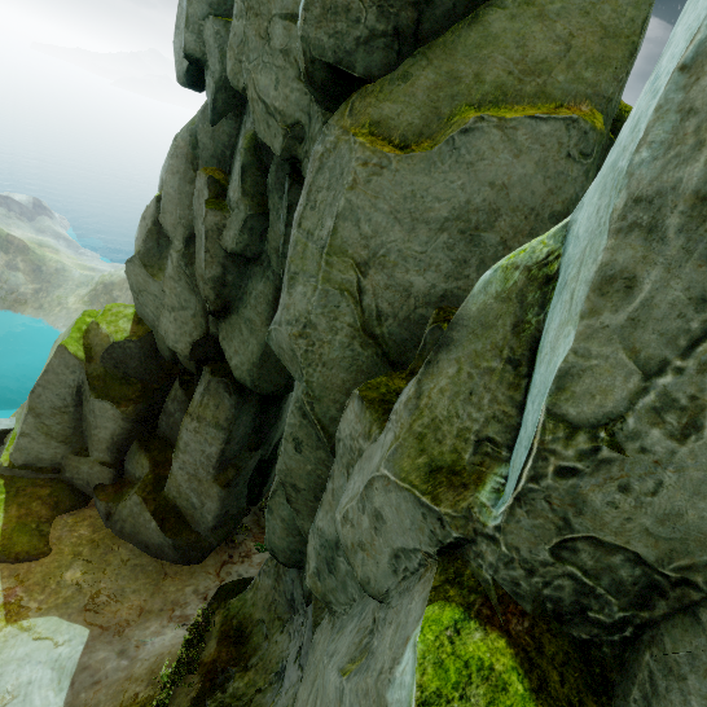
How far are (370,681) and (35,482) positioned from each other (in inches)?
683

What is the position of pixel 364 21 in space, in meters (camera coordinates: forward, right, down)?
(4.39, 0.11, -3.33)

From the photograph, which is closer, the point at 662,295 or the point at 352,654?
the point at 662,295

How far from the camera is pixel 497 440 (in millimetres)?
2202

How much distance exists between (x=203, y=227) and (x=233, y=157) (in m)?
2.11

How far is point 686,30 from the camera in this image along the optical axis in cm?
162

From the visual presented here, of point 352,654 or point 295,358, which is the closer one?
point 352,654

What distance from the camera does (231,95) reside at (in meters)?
10.3

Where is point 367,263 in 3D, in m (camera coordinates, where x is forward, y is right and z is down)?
(4.49, 0.14, -0.95)

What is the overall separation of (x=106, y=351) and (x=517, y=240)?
1461cm

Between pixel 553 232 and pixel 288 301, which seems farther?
pixel 288 301

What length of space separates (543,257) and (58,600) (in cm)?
1567

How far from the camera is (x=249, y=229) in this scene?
9.62 metres

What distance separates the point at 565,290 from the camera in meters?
2.05

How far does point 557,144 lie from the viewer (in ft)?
13.5

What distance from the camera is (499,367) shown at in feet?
7.56

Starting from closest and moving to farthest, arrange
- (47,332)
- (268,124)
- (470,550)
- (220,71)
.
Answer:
(470,550) < (268,124) < (220,71) < (47,332)

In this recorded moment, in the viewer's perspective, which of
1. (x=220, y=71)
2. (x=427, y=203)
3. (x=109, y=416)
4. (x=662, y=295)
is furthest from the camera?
(x=109, y=416)

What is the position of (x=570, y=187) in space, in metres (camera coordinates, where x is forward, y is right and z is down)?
(4.23, 2.13, -1.62)

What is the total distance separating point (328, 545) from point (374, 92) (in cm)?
476

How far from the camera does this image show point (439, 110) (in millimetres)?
4524

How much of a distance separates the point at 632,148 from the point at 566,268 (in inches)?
23.6

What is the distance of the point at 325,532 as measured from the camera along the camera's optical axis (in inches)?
162
